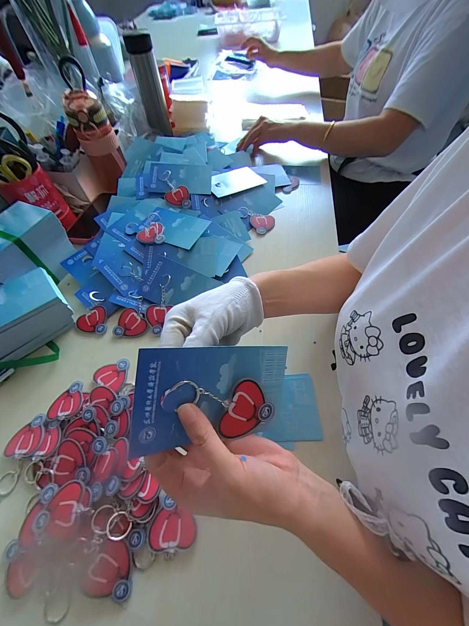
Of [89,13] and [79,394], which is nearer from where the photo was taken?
[79,394]

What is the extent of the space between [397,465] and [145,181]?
637 millimetres

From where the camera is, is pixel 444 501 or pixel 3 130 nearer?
pixel 444 501

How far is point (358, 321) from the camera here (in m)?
0.247

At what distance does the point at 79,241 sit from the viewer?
1.716 ft

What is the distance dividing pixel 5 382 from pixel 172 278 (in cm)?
29.7

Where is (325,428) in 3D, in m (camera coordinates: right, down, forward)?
(0.118, 0.150, 0.323)

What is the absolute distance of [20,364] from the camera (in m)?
0.351

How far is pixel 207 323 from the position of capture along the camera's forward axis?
0.212 metres

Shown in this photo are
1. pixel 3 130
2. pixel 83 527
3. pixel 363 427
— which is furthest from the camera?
pixel 3 130

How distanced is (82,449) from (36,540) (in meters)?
0.086

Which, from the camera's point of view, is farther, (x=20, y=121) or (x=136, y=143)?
(x=20, y=121)

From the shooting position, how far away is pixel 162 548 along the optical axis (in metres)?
0.263

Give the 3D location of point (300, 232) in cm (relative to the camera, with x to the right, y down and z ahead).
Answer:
(14.8, -18.1, 55.7)

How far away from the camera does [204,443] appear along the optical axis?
17.7 centimetres

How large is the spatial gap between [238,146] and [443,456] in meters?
0.775

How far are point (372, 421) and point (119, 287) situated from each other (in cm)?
41.4

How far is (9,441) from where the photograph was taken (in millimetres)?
326

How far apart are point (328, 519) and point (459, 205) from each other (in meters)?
0.247

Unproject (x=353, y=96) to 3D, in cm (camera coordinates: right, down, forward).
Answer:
(36.8, -66.9, 76.9)

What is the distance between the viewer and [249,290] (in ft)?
0.812

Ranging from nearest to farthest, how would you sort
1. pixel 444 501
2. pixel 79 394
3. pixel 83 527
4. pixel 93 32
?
1. pixel 444 501
2. pixel 83 527
3. pixel 79 394
4. pixel 93 32

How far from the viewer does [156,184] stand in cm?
54.9
